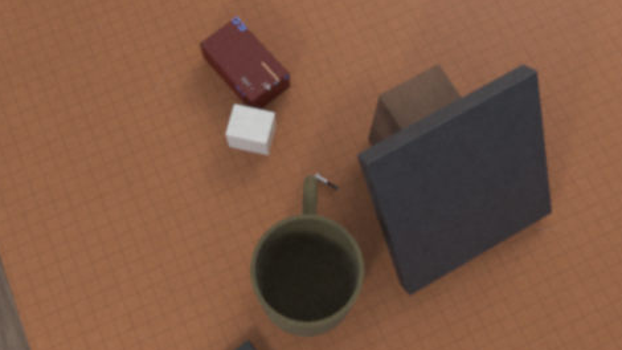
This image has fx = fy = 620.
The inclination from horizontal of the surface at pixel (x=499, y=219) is 50 deg.
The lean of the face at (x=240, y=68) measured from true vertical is 90 deg.
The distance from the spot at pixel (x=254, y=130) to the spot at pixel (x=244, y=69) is 0.052m.
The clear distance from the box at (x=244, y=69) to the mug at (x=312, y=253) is 0.082m.
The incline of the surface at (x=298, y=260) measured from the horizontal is 0 deg.
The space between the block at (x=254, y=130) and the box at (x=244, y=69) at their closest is 0.005m.
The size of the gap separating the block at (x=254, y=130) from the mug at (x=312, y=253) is 0.048m.
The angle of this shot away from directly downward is 19 deg.
